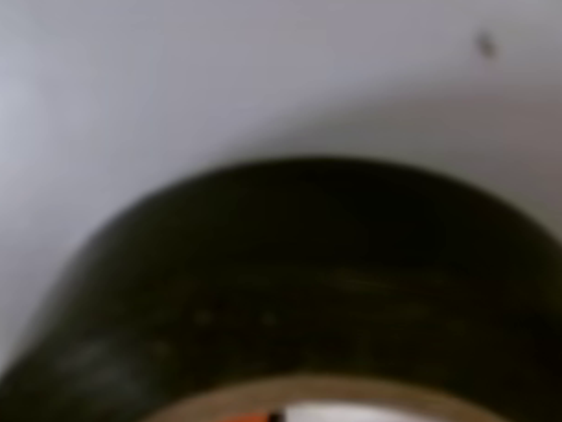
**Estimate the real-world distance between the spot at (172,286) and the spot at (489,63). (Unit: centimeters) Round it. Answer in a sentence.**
As the crow flies, the spot at (172,286) to the spot at (489,63) is 3cm.

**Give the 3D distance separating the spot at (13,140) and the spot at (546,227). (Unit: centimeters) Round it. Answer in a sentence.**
From the spot at (13,140) to the spot at (546,227) it is 5cm.

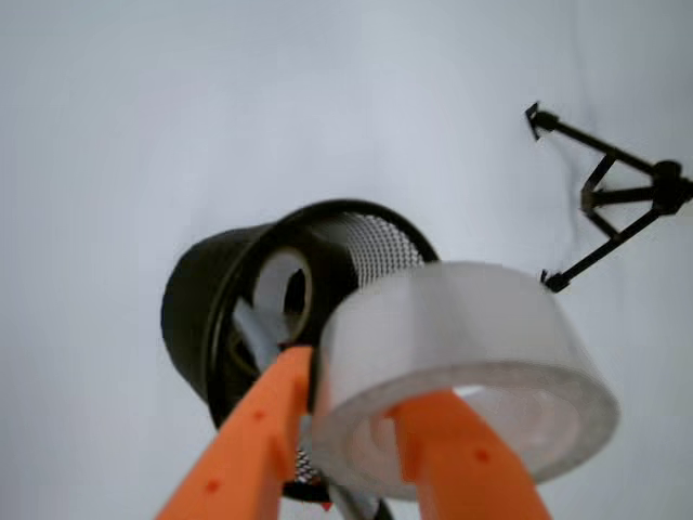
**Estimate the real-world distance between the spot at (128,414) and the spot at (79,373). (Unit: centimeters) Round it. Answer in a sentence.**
As the crow flies, the spot at (128,414) to the spot at (79,373) is 3cm.

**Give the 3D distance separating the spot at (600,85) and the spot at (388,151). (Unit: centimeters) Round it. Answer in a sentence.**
From the spot at (600,85) to the spot at (388,151) it is 35cm.

